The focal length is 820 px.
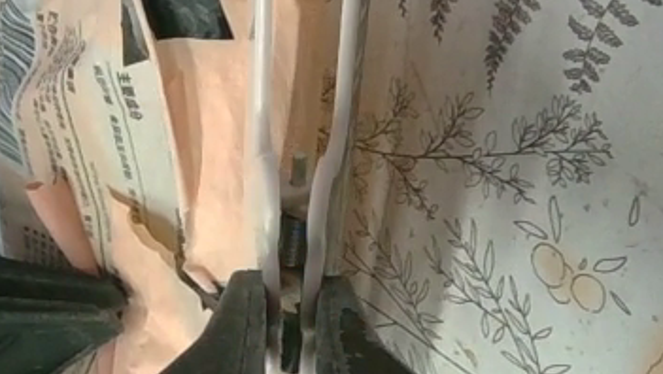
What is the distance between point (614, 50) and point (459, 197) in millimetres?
54

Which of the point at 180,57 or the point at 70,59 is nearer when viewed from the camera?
the point at 180,57

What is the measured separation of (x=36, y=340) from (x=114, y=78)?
11.8 centimetres

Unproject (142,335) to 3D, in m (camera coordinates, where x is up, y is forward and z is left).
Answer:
(-0.053, 0.291, 0.068)

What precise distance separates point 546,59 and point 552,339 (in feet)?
0.197

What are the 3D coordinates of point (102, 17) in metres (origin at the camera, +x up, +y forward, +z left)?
(0.046, 0.220, 0.062)

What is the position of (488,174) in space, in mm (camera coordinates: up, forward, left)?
(3, 182, -34)

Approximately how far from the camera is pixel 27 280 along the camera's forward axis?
29.0 cm

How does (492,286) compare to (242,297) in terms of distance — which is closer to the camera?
(242,297)

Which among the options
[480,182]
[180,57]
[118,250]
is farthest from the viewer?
[118,250]

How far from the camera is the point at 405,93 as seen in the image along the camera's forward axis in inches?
7.84

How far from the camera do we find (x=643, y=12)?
14.4cm

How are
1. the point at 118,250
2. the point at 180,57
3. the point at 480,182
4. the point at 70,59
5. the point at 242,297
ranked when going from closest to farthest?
the point at 242,297, the point at 480,182, the point at 180,57, the point at 70,59, the point at 118,250

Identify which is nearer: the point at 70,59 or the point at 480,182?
the point at 480,182

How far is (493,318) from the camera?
19.1cm

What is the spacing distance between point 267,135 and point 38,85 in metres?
0.144

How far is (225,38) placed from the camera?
0.193 m

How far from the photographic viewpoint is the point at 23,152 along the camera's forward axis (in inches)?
11.38

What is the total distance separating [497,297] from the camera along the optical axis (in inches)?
7.42

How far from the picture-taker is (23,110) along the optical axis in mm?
278

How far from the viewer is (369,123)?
0.212m

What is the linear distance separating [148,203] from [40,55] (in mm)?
63
